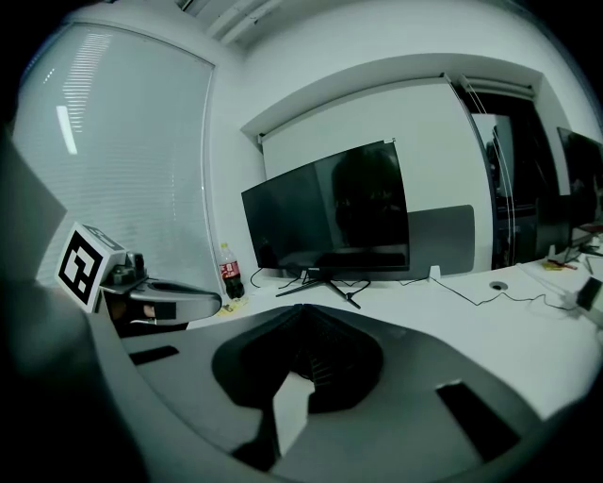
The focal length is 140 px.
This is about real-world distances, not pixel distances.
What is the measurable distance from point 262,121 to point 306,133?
0.349 metres

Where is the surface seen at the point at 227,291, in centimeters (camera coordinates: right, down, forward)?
(-34.1, 24.6, 57.7)

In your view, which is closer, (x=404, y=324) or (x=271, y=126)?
(x=404, y=324)

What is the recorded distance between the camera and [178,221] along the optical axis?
0.546 m

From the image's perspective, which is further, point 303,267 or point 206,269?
point 206,269

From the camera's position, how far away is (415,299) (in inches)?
13.49

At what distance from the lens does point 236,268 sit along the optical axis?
0.595 metres

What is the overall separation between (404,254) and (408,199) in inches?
15.60

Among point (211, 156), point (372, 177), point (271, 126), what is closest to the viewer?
point (372, 177)

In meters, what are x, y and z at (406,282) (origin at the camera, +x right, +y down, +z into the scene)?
(0.380, 0.167, 0.448)

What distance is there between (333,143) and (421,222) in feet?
2.024

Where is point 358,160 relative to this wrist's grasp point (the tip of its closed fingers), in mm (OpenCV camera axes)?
(159, -264, 248)

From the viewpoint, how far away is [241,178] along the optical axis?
2.808 ft

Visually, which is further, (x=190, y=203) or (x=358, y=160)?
(x=190, y=203)

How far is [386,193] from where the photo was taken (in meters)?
0.338

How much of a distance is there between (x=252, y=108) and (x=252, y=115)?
0.195 ft

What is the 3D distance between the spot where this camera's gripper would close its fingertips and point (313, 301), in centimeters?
41.0

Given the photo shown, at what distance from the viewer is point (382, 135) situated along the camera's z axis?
1.910ft

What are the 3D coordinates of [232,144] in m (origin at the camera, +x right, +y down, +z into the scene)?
(-0.471, -0.611, 0.795)

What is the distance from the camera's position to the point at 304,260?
0.524 m

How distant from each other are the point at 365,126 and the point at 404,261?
2.319 ft

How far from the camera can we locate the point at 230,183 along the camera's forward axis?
30.71 inches

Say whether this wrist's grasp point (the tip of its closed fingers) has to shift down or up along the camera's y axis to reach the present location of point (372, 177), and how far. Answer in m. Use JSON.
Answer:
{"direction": "up", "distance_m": 0.212}

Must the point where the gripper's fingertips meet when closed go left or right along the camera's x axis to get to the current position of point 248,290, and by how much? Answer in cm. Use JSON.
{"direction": "left", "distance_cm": 26.7}

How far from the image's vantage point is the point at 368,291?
1.536 feet

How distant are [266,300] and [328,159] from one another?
1.808 ft

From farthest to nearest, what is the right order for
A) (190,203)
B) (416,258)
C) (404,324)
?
(190,203) → (416,258) → (404,324)
